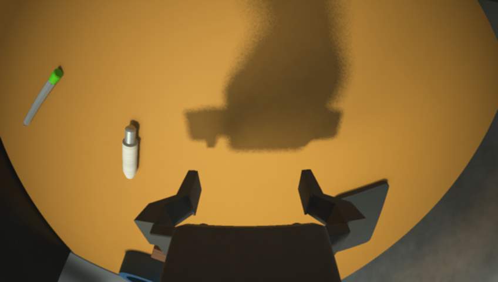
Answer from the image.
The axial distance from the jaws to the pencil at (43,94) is two centimetres.
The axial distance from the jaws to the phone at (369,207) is three centimetres.
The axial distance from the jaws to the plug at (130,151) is two centimetres.
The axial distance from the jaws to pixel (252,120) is three centimetres.
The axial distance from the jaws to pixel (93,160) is four centimetres.
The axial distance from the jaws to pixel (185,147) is four centimetres.
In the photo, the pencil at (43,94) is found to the left of the gripper.
